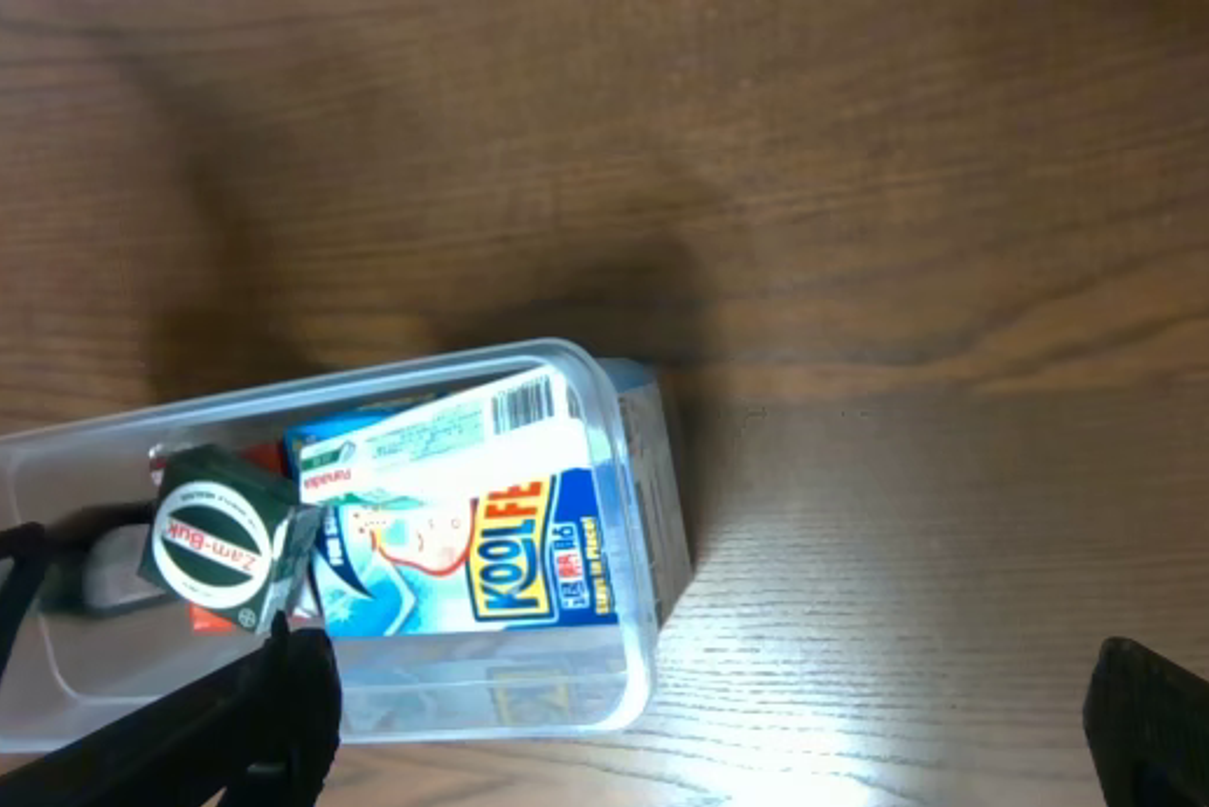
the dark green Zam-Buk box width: 0.066 m
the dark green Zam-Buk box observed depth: 0.320 m
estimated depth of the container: 0.311 m
